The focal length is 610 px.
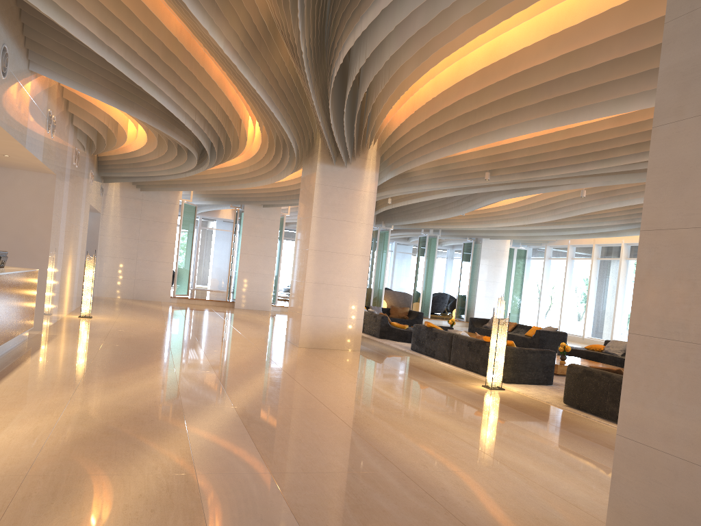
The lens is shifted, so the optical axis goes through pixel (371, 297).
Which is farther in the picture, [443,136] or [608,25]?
[443,136]

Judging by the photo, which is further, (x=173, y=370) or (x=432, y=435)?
(x=173, y=370)

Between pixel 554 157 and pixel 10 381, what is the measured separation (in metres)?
8.17

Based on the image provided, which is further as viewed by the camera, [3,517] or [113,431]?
[113,431]

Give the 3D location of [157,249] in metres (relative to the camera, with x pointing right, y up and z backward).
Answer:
(-7.03, 1.59, -19.89)

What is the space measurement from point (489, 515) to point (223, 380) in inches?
174

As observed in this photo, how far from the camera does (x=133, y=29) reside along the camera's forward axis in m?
6.38

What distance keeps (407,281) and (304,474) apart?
1060 inches

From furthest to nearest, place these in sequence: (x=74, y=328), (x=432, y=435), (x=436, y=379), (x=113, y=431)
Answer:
1. (x=74, y=328)
2. (x=436, y=379)
3. (x=432, y=435)
4. (x=113, y=431)

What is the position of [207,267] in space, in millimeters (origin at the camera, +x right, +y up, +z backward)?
(-7454, 1393, -27634)

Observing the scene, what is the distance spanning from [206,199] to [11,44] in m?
14.9

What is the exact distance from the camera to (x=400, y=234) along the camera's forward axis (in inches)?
1027

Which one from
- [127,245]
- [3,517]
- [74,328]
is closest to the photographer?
[3,517]

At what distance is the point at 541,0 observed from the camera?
557 centimetres

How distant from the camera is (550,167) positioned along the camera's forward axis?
10.1m

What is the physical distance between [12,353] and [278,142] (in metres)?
7.16

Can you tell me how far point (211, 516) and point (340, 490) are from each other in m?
0.94

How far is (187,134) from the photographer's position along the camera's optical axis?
11.0m

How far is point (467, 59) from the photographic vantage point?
23.6 ft

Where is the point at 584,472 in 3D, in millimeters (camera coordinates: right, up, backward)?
(1777, -1454, -5070)

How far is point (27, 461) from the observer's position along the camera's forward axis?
3941 millimetres

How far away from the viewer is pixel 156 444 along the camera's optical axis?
4.61 meters

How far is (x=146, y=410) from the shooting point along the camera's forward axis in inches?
220
